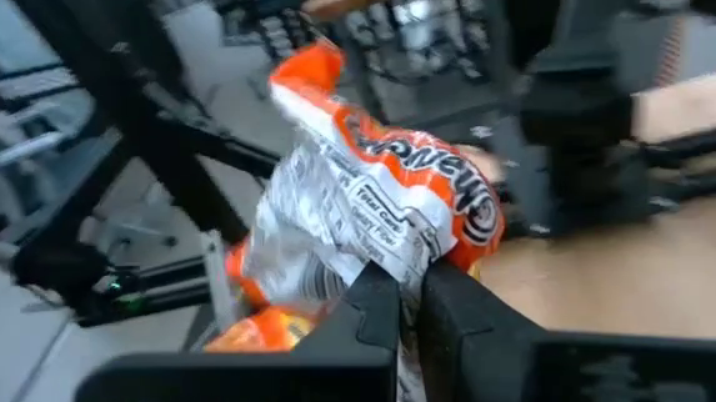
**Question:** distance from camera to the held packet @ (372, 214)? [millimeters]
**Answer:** 100 mm

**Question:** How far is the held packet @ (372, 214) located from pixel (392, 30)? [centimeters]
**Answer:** 291.6 cm

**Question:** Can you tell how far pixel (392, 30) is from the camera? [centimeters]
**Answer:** 276.2 cm

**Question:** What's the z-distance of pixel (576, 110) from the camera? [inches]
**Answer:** 12.6 in

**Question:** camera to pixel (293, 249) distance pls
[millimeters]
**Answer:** 120 mm

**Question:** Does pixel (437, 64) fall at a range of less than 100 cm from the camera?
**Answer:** no

